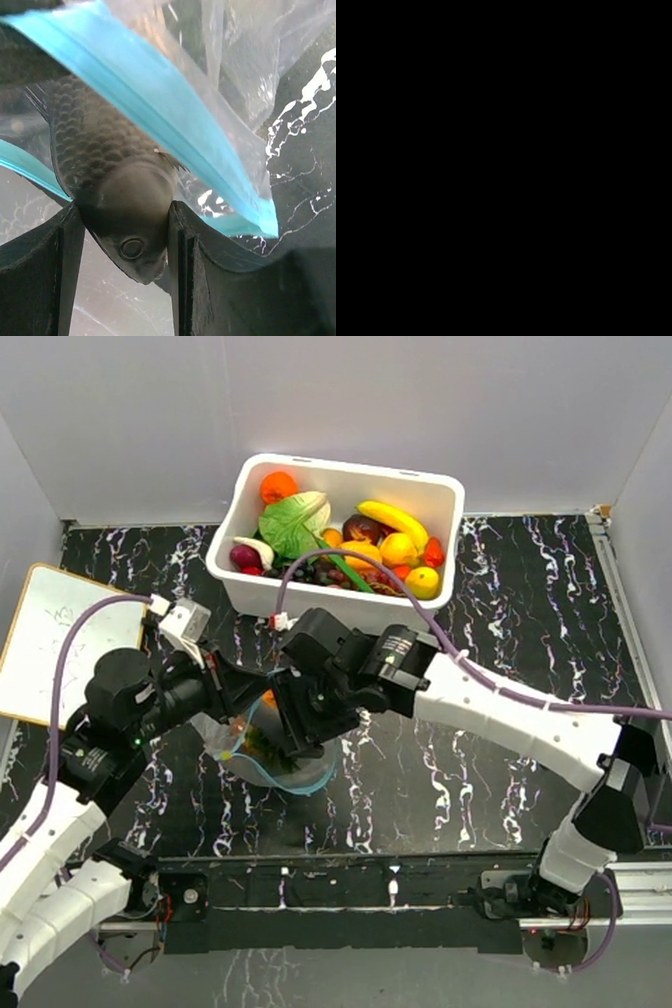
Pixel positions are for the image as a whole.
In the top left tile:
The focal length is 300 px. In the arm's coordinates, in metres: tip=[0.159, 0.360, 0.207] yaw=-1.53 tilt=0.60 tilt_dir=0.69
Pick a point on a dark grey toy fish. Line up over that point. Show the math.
Dark grey toy fish: at (106, 161)
Where the gripper would land: (126, 206)
Offset right in the image: about 0.000 m
Offset up in the image: about 0.030 m
Image right, in the arm's axes = (cos(yaw), sin(yaw)) = (cos(-1.53), sin(-1.53)) = (0.041, -0.999)
Image up, in the arm's axes = (-sin(yaw), cos(yaw)) = (0.999, 0.041)
Move = offset right * image right + offset up * image up = 0.000 * (0.041, -0.999) + 0.030 * (0.999, 0.041) = (0.030, 0.001) m
Goal = tip + move = (0.159, 0.360) + (0.030, 0.001) = (0.189, 0.361) m
Distance to move = sqrt(0.030^2 + 0.001^2) = 0.030 m
Lined up before moving (within 0.02 m)? 0.030 >= 0.02, so no
